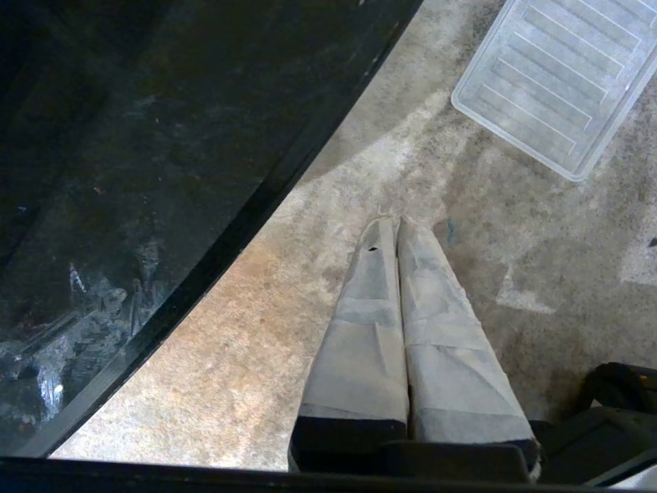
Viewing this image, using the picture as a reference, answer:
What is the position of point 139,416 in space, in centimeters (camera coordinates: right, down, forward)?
(-23.9, 21.6, 56.9)

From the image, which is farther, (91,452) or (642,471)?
(91,452)

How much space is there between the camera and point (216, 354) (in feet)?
1.82

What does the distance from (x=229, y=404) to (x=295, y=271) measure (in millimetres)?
190

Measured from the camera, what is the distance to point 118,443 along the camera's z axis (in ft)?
1.89

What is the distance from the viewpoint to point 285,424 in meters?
0.56

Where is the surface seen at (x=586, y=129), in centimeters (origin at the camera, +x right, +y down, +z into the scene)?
(30.4, -13.7, 50.5)

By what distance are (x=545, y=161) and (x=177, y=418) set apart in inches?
21.62

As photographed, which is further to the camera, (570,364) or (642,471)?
(570,364)

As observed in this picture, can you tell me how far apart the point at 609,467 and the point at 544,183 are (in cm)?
31.8

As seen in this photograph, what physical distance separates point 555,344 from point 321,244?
12.48 inches

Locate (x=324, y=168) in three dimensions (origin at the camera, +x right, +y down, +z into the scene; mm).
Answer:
(-5, -92, 526)

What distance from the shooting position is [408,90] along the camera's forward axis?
512 millimetres

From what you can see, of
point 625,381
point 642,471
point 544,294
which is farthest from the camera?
point 544,294

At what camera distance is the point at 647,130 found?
1.655 ft

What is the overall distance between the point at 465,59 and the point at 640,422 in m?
0.41

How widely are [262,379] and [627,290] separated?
46.7cm

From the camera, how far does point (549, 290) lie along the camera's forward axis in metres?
0.53

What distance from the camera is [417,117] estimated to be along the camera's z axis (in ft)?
1.69

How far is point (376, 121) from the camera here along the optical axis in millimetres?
518

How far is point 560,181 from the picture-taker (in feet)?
1.69

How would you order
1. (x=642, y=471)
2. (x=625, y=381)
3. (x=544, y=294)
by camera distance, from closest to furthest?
1. (x=642, y=471)
2. (x=625, y=381)
3. (x=544, y=294)
